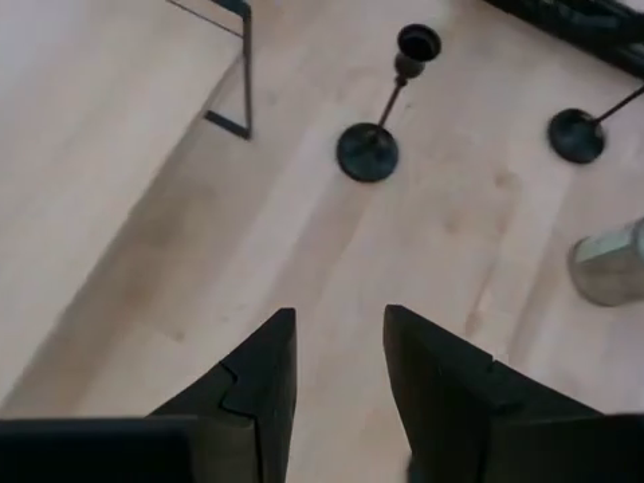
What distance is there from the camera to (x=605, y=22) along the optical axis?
1.766ft

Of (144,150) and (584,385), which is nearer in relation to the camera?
(144,150)

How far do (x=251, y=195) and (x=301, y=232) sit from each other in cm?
6.4

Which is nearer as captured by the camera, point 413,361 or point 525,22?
point 413,361

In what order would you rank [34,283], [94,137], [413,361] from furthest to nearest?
[94,137]
[34,283]
[413,361]

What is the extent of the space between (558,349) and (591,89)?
32.4 centimetres

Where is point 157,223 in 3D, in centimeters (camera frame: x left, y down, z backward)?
(16.2, -1.8, -41.9)

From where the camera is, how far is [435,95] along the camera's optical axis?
510 millimetres

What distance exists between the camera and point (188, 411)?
5.8 cm

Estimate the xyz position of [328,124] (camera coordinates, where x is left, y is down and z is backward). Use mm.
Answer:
(-6, -129, -479)

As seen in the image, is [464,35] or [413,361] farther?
[464,35]

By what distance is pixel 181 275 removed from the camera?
16.10 inches

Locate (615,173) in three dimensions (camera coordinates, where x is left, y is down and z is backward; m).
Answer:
(-0.339, -0.079, -0.521)

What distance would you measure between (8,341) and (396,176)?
37.4 centimetres

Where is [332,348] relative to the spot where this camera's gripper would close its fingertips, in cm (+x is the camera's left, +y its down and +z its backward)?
(-0.5, 8.1, -30.4)

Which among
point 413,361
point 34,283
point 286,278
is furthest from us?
point 286,278

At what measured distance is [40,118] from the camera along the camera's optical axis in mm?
279

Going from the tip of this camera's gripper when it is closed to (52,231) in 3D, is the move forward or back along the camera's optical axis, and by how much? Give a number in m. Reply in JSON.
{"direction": "forward", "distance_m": 0.151}

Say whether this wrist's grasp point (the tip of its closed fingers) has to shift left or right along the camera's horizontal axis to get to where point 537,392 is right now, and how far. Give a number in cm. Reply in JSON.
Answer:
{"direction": "right", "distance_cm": 2.8}

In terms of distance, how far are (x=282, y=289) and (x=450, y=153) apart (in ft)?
0.79

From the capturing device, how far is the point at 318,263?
0.43 metres

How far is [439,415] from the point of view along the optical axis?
0.07 metres

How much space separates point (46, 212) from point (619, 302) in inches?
20.32

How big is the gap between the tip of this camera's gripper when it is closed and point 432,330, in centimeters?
2.8

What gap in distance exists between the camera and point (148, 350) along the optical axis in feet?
1.26

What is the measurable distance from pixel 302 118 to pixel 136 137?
0.739ft

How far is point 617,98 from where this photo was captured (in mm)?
551
